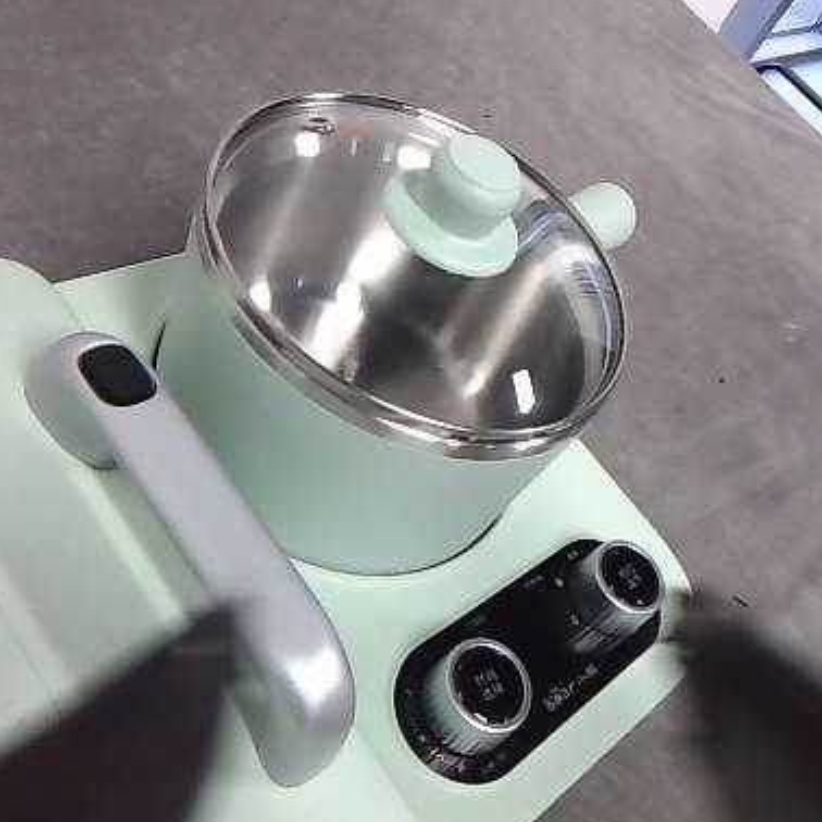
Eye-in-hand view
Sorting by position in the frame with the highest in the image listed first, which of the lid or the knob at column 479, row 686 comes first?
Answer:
the lid
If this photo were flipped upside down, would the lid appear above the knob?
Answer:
no
